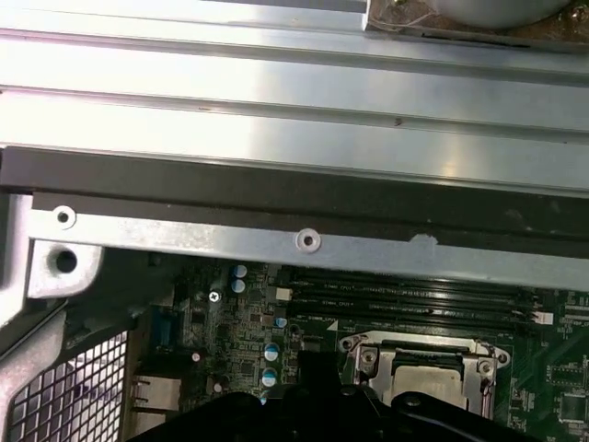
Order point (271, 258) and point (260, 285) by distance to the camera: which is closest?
Point (271, 258)
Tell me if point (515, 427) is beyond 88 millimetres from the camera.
Yes
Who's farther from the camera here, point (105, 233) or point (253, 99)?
Point (253, 99)
